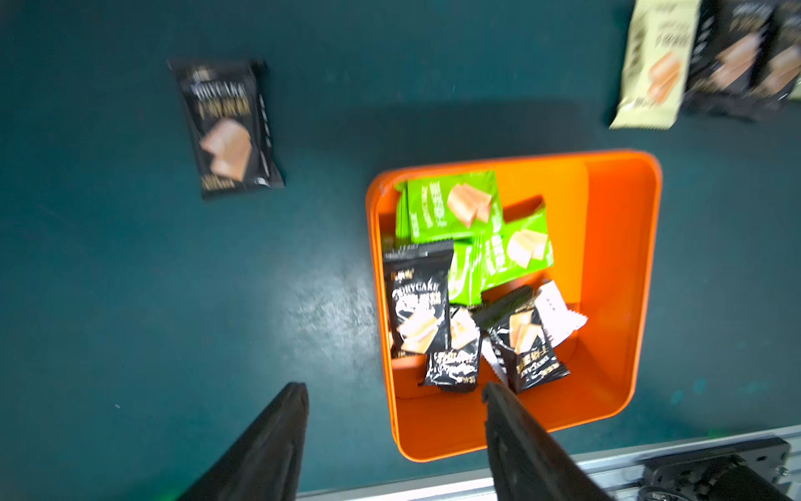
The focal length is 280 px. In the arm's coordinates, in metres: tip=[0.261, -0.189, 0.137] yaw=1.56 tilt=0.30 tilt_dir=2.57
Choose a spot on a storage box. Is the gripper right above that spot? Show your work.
Storage box: pixel (599, 192)
Where the gripper would land: (375, 304)
Error right in the image ≈ 0.178 m
Error up in the image ≈ 0.059 m
Image right, in the arm's axes = (cos(yaw), sin(yaw)) = (cos(1.56), sin(1.56)) = (0.011, 1.000)
Image up, in the arm's axes = (-sin(yaw), cos(yaw)) = (-1.000, 0.011)
Move = error right × image right + error up × image up = 0.178 × (0.011, 1.000) + 0.059 × (-1.000, 0.011) = (-0.057, 0.179) m
Goal = tip + move = (0.261, -0.189) + (-0.057, 0.179) = (0.204, -0.010) m
Distance to move = √((-0.057)² + 0.179²) = 0.188 m
Lined up (within 0.02 m)? 0.188 ≥ 0.02, so no
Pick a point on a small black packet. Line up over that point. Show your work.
Small black packet: pixel (452, 368)
Where the gripper would land: (375, 304)
Error right in the image ≈ 0.062 m
Error up in the image ≈ -0.067 m
Image right, in the arm's axes = (cos(yaw), sin(yaw)) = (cos(1.56), sin(1.56)) = (0.011, 1.000)
Image up, in the arm's axes = (-sin(yaw), cos(yaw)) = (-1.000, 0.011)
Move = error right × image right + error up × image up = 0.062 × (0.011, 1.000) + (-0.067) × (-1.000, 0.011) = (0.068, 0.061) m
Goal = tip + move = (0.261, -0.189) + (0.068, 0.061) = (0.329, -0.128) m
Distance to move = √(0.068² + 0.061²) = 0.091 m
Already lined up (within 0.02 m)? 0.091 ≥ 0.02, so no
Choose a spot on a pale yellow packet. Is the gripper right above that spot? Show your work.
Pale yellow packet: pixel (663, 19)
Where the gripper would land: (375, 304)
Error right in the image ≈ 0.207 m
Error up in the image ≈ 0.169 m
Image right, in the arm's axes = (cos(yaw), sin(yaw)) = (cos(1.56), sin(1.56)) = (0.011, 1.000)
Image up, in the arm's axes = (-sin(yaw), cos(yaw)) = (-1.000, 0.011)
Move = error right × image right + error up × image up = 0.207 × (0.011, 1.000) + 0.169 × (-1.000, 0.011) = (-0.167, 0.209) m
Goal = tip + move = (0.261, -0.189) + (-0.167, 0.209) = (0.094, 0.020) m
Distance to move = √((-0.167)² + 0.209²) = 0.268 m
Lined up (within 0.02 m)? 0.268 ≥ 0.02, so no
